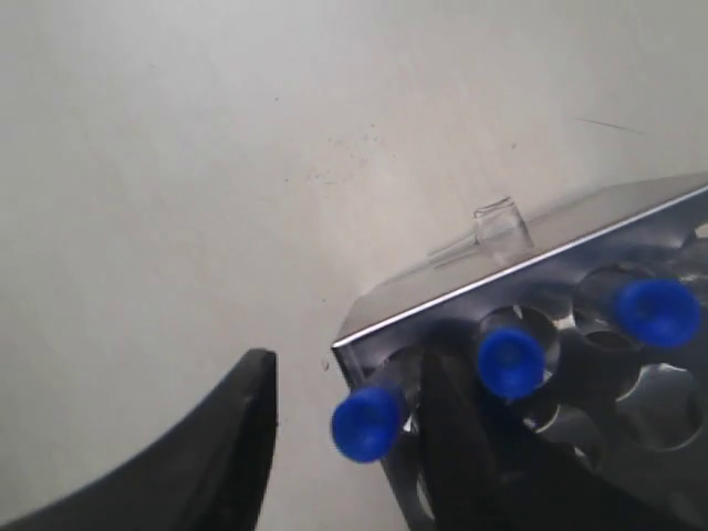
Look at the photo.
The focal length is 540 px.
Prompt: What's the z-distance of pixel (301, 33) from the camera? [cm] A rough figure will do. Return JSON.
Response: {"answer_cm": 22}

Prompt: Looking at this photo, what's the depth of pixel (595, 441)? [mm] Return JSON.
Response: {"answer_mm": 131}

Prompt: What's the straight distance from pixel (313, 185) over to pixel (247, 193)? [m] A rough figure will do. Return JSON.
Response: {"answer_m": 0.03}

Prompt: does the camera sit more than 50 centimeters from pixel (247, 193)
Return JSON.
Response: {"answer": false}

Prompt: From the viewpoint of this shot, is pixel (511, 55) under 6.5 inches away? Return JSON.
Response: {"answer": false}

